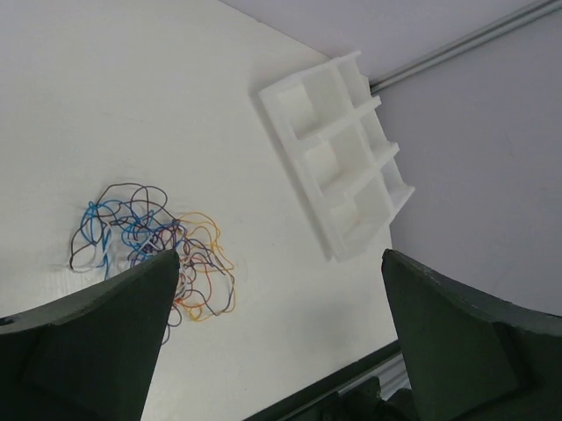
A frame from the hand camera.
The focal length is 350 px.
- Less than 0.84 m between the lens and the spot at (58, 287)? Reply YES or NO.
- YES
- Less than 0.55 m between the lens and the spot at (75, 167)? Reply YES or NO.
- YES
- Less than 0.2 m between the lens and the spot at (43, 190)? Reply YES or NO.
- NO
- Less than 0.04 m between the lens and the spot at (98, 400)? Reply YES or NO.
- NO
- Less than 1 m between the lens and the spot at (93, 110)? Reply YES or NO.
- YES
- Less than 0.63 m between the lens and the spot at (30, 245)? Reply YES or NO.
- YES
